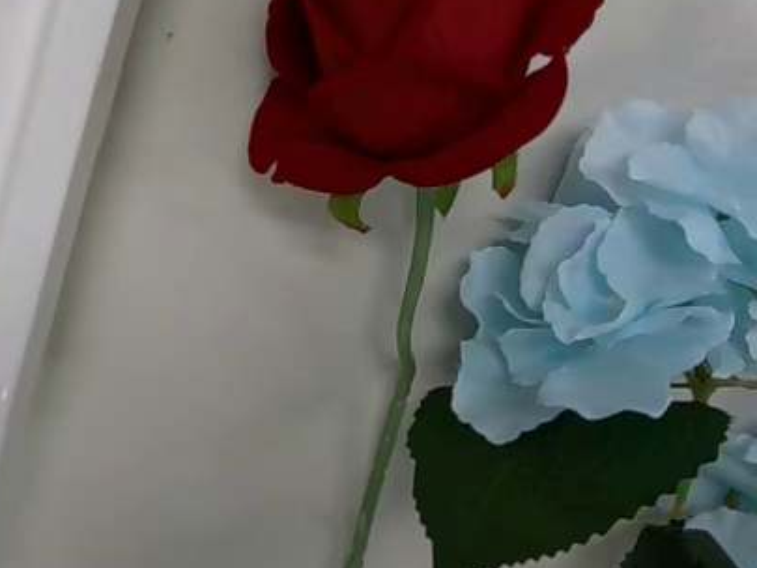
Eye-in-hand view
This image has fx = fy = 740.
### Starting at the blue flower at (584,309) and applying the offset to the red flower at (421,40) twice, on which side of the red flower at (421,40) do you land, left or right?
Left.

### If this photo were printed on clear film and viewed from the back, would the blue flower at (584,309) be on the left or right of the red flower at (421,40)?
Left.

